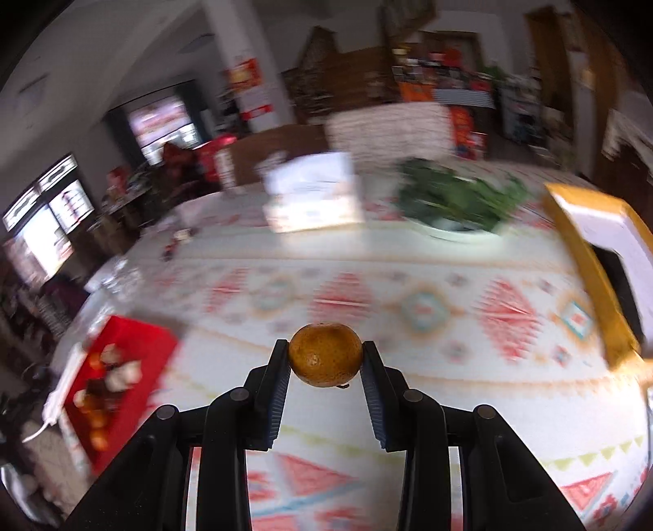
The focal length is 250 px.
For this image, determine the depth of the red tray at [134, 339]. Use inches.
13.3 inches
The spot at pixel [354, 83] or the tissue box at [310, 192]: which one is nearer the camera?
the tissue box at [310, 192]
What's the range from the camera to the spot at pixel [374, 460] (inches)?
6.0 inches
How far is the tissue box at [310, 192] located from the red tray at [134, 339] (inches)?
15.4 inches
Which one is closer to the lens, the spot at pixel [249, 103] or the spot at pixel [405, 281], in this image?
the spot at pixel [405, 281]
What distance separates the spot at pixel [226, 83] from the camera (inches)?
177.9 inches
In this picture, how far from the camera is the spot at pixel [396, 475] (inches)?
5.5 inches
